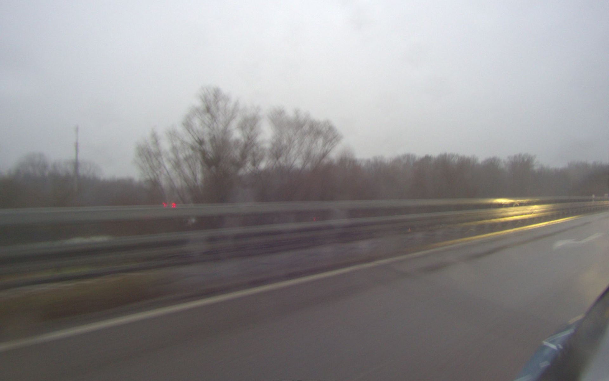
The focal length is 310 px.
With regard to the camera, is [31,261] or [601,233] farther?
[31,261]

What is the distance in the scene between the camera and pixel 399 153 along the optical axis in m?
37.5

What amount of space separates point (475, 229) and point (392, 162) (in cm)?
2615

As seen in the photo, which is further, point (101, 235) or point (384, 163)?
point (384, 163)

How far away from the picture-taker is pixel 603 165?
6087 centimetres

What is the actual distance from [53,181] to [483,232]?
1251 inches

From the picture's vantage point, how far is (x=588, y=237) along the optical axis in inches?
406

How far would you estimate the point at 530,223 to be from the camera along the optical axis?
1412 centimetres

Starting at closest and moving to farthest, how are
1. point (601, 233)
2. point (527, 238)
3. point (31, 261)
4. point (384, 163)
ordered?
1. point (527, 238)
2. point (601, 233)
3. point (384, 163)
4. point (31, 261)

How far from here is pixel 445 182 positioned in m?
31.0

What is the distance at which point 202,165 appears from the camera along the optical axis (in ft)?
134

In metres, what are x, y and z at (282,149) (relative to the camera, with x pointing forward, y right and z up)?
(40.06, -2.28, 4.55)

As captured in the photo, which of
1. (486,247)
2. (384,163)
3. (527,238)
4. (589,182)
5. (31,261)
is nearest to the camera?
(486,247)

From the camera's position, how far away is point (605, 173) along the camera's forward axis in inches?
2407

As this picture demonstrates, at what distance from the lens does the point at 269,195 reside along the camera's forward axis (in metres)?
47.5

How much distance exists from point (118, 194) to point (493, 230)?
4447 centimetres

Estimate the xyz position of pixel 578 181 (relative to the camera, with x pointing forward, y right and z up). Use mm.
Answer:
(55379, 48826, 858)

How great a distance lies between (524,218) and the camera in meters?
16.5

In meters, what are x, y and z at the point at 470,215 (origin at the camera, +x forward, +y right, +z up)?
(10.92, 5.89, -0.97)

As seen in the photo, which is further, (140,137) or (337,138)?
(140,137)

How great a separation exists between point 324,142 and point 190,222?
3571cm

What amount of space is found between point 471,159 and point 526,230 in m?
19.9

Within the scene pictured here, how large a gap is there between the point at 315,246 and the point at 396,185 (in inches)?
595
